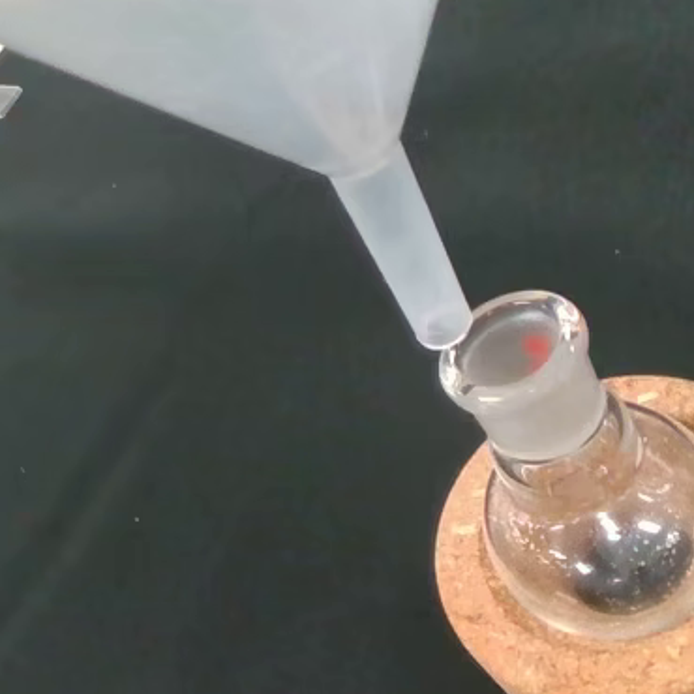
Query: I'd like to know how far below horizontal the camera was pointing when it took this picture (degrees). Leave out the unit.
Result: 45
